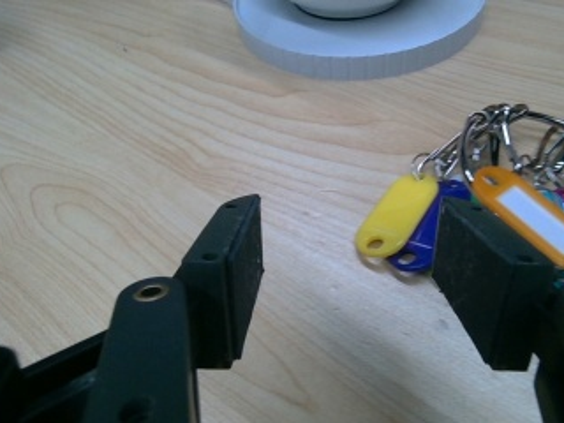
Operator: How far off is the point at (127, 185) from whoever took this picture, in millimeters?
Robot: Close to 197 millimeters.
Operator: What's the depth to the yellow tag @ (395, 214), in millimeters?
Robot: Close to 154 millimeters.
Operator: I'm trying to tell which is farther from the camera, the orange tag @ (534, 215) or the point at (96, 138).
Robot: That would be the point at (96, 138).
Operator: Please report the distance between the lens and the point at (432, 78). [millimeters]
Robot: Somewhere near 210 millimeters.
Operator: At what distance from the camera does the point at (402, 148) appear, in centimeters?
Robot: Depth: 18.3 centimeters.
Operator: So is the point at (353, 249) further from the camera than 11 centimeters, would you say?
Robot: Yep.
